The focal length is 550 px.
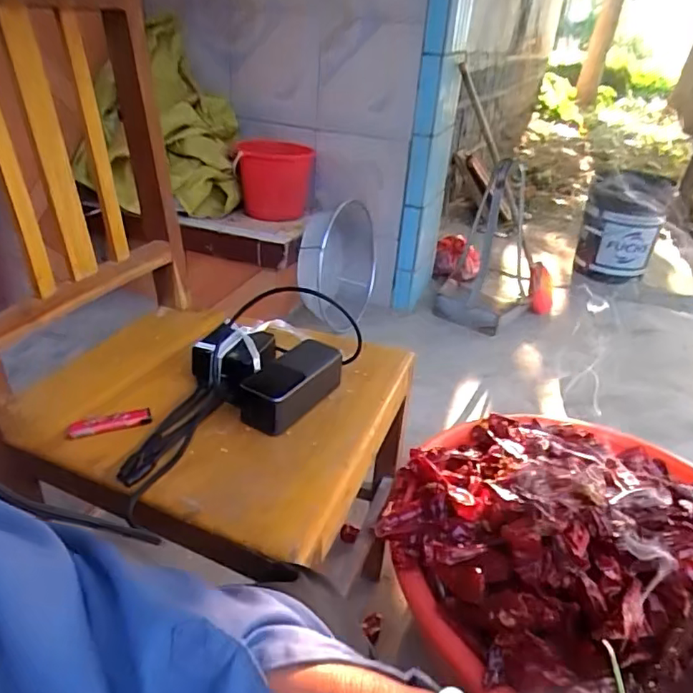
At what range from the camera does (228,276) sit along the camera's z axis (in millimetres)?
1607

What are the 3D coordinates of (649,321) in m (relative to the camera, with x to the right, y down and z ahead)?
(1.045, -0.085, 1.909)

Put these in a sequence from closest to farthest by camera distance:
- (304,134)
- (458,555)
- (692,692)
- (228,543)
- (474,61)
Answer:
(692,692), (228,543), (458,555), (304,134), (474,61)

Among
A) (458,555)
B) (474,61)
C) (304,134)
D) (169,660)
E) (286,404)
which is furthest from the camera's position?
(474,61)

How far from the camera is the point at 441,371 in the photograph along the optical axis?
5.390ft

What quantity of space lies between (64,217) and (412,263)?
4.136 ft

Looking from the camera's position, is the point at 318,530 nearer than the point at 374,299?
Yes

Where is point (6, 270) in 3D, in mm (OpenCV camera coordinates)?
(-372, -82, 605)

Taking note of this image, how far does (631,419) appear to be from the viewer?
1.468m

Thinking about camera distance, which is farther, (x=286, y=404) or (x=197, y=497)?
(x=286, y=404)

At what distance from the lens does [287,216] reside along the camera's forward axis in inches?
66.95

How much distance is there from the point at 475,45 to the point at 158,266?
2055mm

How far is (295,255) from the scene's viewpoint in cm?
152.8

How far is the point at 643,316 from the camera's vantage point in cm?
192.8

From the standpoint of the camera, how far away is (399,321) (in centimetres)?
179.4

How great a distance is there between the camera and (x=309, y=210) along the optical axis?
5.546ft

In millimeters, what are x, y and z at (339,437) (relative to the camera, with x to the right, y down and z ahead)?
(-7, 96, 584)

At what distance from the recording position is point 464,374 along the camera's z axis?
5.335 feet

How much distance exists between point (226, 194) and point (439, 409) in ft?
2.932

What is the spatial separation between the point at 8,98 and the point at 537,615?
30.97 inches

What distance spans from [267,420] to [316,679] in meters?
0.337

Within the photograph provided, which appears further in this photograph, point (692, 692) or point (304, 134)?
point (304, 134)

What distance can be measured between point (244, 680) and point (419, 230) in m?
1.570
